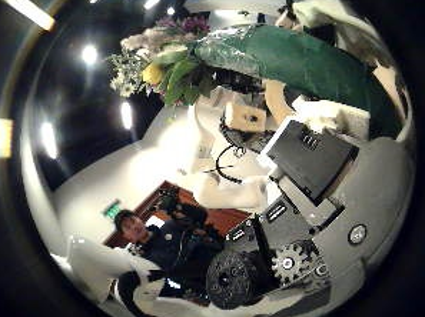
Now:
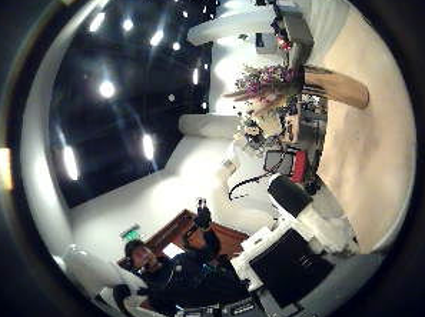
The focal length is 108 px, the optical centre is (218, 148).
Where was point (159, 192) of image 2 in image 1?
[139, 163]
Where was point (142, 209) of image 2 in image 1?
[122, 182]
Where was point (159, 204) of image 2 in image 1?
[139, 176]
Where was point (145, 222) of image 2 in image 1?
[126, 195]
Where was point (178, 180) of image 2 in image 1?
[157, 150]
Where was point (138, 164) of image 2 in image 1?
[116, 135]
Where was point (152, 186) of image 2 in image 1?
[131, 157]
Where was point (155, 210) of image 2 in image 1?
[135, 182]
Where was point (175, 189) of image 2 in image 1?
[155, 160]
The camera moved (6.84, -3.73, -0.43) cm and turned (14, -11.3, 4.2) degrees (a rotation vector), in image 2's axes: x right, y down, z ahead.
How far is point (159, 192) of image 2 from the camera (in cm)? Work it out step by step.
In image 1: (139, 163)
Lens distortion: too large to triangulate
Estimated depth ≈ 217.7 cm
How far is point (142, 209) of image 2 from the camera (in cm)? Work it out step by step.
In image 1: (122, 182)
Lens distortion: too large to triangulate
Estimated depth ≈ 166.4 cm
